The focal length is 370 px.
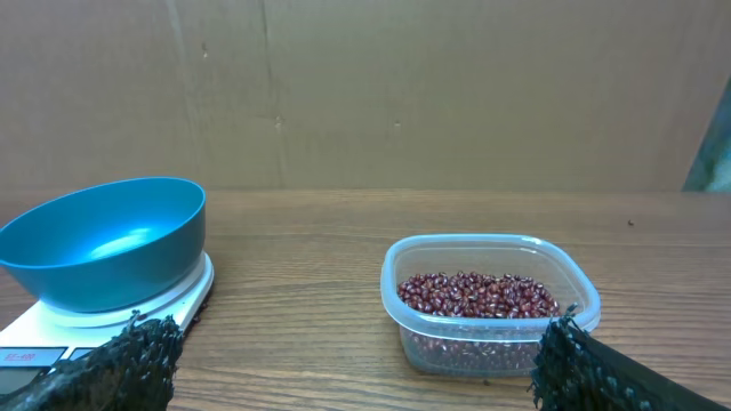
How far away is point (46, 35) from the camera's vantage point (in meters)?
0.56

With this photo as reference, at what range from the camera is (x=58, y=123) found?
2.037 ft

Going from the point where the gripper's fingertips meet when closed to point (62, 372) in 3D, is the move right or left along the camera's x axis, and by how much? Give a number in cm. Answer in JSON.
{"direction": "left", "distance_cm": 5.1}

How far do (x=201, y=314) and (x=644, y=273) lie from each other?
1.555ft

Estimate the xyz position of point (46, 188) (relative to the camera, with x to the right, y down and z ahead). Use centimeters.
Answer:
(-58.0, -2.6, 67.3)

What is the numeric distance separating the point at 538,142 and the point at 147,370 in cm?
60.8

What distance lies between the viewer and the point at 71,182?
66.9 cm

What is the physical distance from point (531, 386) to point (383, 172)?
40.0 cm

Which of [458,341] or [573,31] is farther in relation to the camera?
[573,31]

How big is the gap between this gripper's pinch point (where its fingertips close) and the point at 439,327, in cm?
16.9

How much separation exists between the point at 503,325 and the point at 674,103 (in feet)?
1.71

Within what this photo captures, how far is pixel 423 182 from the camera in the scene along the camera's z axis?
24.54 inches

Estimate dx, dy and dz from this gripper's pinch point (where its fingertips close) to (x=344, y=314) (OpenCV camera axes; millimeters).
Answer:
(-17, 74, 267)

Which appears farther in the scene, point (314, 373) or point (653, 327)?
point (653, 327)

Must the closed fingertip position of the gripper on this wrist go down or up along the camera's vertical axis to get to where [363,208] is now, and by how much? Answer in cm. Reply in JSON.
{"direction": "up", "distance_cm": 2.7}

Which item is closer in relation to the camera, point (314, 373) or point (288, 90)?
point (314, 373)

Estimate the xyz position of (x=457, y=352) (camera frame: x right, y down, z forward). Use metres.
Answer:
(0.068, 0.106, 0.263)

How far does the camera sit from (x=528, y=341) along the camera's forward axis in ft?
0.80

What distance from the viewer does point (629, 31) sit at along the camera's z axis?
0.50 meters

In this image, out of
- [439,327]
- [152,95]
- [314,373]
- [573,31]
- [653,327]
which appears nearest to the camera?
[439,327]

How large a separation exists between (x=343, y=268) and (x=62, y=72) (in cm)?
55.6

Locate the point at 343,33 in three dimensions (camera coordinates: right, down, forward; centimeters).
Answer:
(-2.7, -24.3, 52.9)

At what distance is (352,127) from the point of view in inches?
23.21

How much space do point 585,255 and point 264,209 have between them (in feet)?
1.45

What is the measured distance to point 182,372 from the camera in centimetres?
30.5

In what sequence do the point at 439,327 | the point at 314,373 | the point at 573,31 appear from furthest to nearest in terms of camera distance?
the point at 573,31, the point at 314,373, the point at 439,327

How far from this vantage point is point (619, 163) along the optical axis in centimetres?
58.6
